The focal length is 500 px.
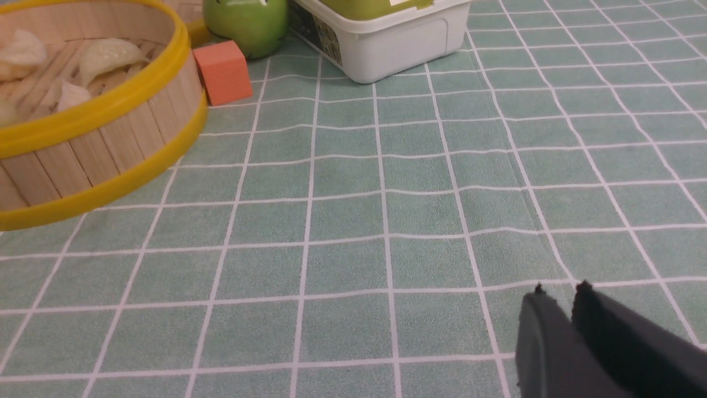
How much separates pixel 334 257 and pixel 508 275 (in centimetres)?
9.6

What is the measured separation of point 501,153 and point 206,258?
0.674 feet

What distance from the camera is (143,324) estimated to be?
259mm

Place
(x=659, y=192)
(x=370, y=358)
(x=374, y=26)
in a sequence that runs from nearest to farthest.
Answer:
(x=370, y=358)
(x=659, y=192)
(x=374, y=26)

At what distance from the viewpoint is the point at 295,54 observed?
1.543ft

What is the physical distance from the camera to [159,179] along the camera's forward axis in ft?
1.131

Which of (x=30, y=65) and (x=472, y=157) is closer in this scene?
(x=472, y=157)

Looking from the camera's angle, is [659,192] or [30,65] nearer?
[659,192]

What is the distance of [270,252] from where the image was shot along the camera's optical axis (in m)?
0.290

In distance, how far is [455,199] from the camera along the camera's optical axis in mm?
315

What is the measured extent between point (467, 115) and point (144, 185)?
0.238m

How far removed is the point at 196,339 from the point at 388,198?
14.0 centimetres

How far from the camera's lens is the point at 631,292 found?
0.845 feet

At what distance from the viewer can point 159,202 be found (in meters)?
0.327

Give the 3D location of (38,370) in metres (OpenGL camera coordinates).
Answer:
(-0.156, -0.078, -0.241)

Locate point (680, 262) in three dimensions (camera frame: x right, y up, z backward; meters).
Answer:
(0.170, -0.029, -0.270)

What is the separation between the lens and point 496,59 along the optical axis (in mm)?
445

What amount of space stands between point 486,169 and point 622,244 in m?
0.094

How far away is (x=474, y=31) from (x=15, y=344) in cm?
44.1

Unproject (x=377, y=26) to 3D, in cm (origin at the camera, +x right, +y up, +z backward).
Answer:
(1.0, 13.9, -38.4)

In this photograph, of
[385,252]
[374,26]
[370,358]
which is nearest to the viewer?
[370,358]

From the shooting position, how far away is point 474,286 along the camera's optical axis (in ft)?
0.870

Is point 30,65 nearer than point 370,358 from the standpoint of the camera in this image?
No
